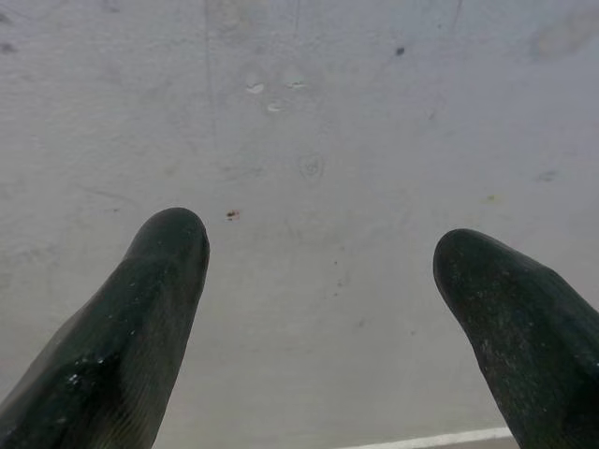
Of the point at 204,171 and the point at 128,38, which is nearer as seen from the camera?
the point at 128,38

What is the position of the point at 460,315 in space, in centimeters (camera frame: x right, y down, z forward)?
(3.9, 2.2, 9.3)

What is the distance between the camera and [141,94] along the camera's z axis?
332 millimetres

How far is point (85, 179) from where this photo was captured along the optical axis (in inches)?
14.47

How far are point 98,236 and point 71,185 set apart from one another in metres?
0.062

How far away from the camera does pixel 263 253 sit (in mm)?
446

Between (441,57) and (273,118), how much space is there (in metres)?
0.168

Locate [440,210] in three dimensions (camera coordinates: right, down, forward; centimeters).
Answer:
(16.6, -1.8, 45.2)

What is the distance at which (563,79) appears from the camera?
1.263ft

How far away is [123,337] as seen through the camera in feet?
0.194

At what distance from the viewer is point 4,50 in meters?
0.300

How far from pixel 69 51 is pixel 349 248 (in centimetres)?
33.9

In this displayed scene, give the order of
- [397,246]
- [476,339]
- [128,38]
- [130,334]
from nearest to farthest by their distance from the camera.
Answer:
[130,334]
[476,339]
[128,38]
[397,246]

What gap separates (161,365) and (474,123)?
1.344 ft

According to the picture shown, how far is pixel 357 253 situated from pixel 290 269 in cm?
8.4

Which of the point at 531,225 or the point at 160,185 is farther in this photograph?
the point at 531,225

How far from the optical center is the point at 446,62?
357 mm

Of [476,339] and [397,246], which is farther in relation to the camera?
[397,246]

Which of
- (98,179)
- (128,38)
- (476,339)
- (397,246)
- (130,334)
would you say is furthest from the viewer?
(397,246)

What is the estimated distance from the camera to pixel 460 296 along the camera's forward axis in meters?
0.092

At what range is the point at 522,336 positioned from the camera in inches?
2.75

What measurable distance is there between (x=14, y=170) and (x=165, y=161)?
0.138m

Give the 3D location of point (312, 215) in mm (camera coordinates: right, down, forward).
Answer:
(12, -11, 429)
